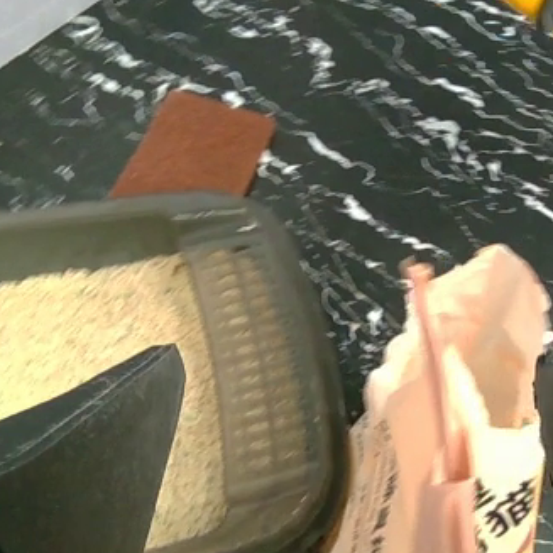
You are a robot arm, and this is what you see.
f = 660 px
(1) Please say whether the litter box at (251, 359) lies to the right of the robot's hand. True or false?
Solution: false
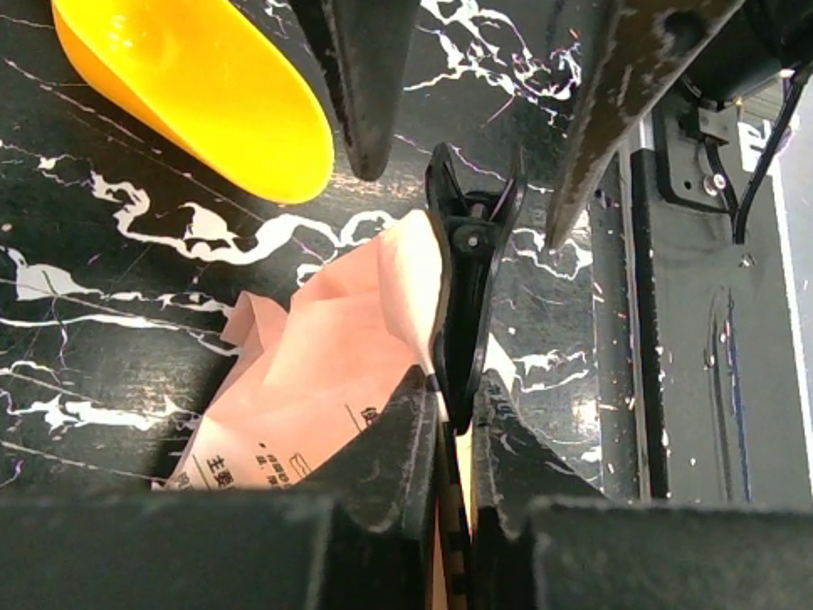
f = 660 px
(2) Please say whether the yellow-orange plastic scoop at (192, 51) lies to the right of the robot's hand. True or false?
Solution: false
